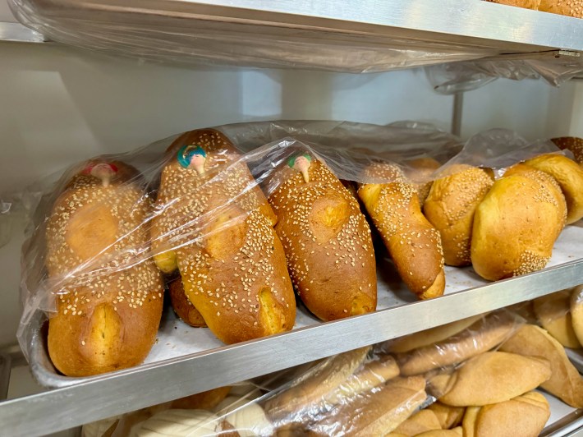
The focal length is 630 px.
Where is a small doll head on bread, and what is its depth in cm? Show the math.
Location: (101, 172)
Opposite edges: (84, 168), (117, 173)
Apparent span = √((117 − 84)² + (173 − 168)²) = 33 px
Real span ≈ 3.5 cm
Depth = focal length × real span / apparent span = 630 × 3.5 / 33 = 66.8 cm
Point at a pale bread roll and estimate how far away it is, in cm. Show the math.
Location: (460, 344)
Opposite edges: (401, 370), (516, 320)
Apparent span = √((516 − 401)² + (370 − 320)²) = 125 px
Real span ≈ 17.8 cm
Depth = focal length × real span / apparent span = 630 × 17.8 / 125 = 89.7 cm
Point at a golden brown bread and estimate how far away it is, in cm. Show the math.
Location: (111, 294)
Opposite edges: (101, 163), (101, 371)
Apparent span = 371 − 163 = 208 px
Real span ≈ 20.3 cm
Depth = focal length × real span / apparent span = 630 × 20.3 / 208 = 61.5 cm
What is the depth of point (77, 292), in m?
0.598
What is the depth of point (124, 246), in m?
0.629
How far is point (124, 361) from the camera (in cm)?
59.2
